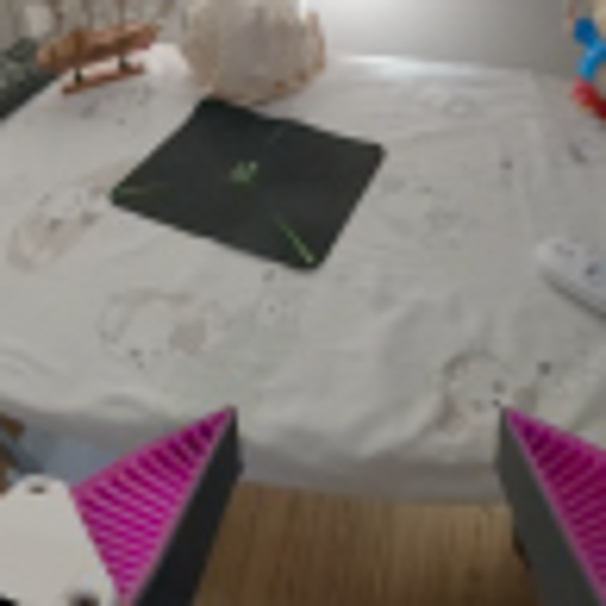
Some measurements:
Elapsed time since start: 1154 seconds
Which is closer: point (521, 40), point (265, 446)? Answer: Point (265, 446).
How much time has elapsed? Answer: 1154 seconds have elapsed since the start.
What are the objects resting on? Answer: They are on a table covered with a white patterned cloth.
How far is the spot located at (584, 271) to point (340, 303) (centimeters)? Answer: 22.3 cm.
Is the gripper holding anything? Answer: No, the gripper is open and holding nothing.
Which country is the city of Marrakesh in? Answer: Marrakesh is in Morocco.
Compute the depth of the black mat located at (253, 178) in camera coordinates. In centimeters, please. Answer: 57.2 cm.
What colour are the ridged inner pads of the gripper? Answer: Bright pink or magenta.
